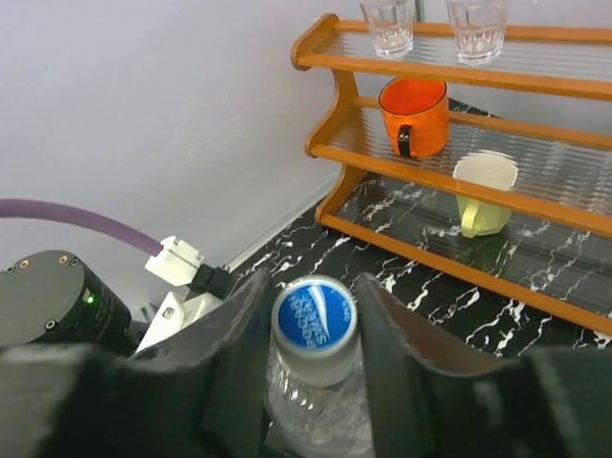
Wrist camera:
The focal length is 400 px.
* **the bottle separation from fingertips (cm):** 5
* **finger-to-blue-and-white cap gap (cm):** 3
